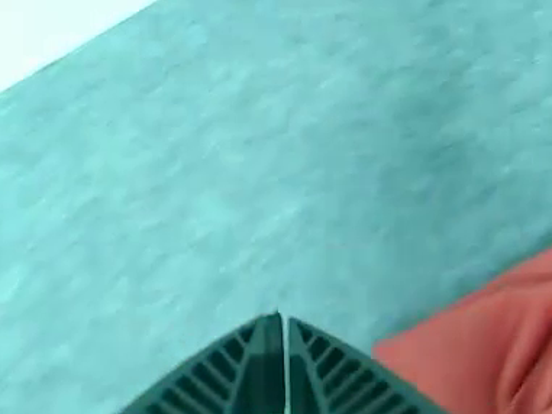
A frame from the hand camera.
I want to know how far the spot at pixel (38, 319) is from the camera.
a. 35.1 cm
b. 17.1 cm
a
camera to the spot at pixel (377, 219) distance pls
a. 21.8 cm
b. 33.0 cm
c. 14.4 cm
b
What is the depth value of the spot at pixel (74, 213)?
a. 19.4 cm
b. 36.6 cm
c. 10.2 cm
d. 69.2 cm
b
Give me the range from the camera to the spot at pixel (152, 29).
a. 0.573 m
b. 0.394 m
b
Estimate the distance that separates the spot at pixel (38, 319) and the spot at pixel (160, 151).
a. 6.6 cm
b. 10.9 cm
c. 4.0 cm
b
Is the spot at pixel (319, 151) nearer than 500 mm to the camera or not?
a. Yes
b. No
a
